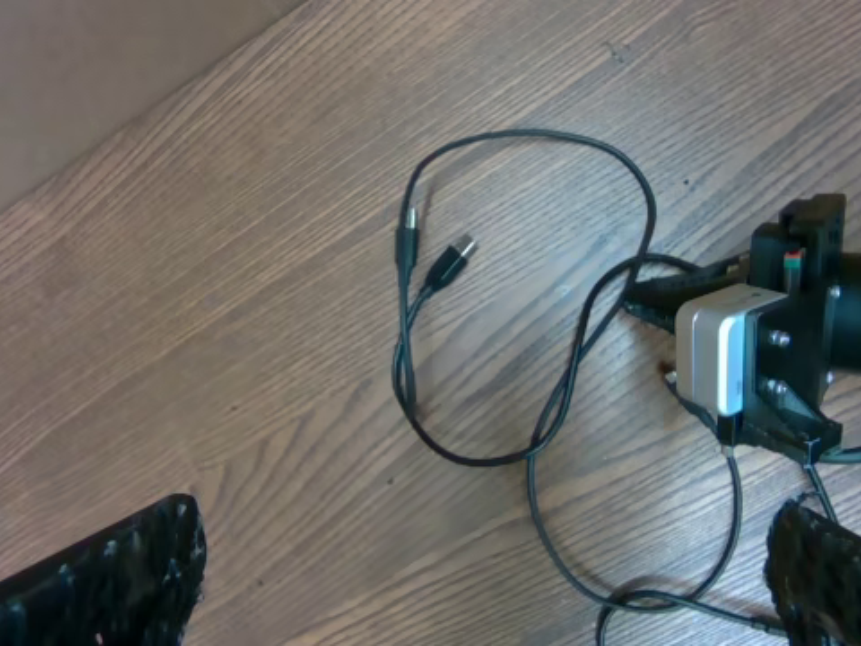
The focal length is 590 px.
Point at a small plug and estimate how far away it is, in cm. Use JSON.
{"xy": [449, 262], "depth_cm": 37.6}
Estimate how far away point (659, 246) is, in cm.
36.4
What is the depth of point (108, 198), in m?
0.42
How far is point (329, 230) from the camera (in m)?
0.40
